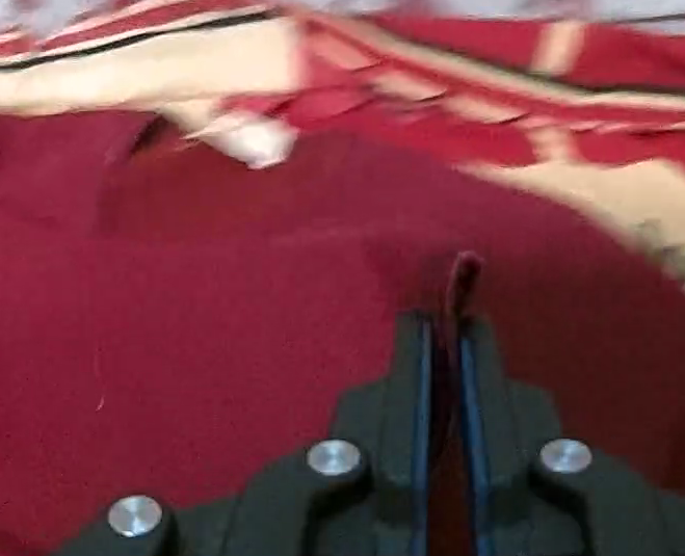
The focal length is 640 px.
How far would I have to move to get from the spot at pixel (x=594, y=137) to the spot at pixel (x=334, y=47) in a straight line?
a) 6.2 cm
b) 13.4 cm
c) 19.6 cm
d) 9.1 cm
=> b
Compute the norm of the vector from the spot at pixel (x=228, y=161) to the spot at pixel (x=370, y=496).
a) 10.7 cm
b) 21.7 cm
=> b
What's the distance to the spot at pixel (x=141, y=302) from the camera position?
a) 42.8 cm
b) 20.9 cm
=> b
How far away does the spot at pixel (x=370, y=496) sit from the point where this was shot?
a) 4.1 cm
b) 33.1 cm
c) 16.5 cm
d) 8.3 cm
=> d
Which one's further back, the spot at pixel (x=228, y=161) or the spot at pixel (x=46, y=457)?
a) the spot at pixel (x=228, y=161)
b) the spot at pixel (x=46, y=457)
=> a
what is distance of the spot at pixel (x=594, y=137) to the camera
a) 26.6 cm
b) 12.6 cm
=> a
